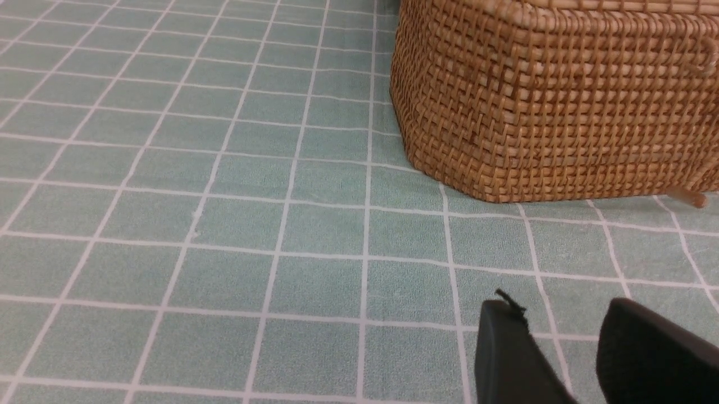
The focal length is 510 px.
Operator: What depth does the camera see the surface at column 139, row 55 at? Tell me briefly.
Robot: The depth is 15.6in.
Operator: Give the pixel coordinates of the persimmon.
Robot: There isn't a persimmon in this view.
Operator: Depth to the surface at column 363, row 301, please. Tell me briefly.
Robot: 10.2in.
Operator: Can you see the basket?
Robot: yes
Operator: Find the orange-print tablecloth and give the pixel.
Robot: I can't answer that: there isn't an orange-print tablecloth in the photo.
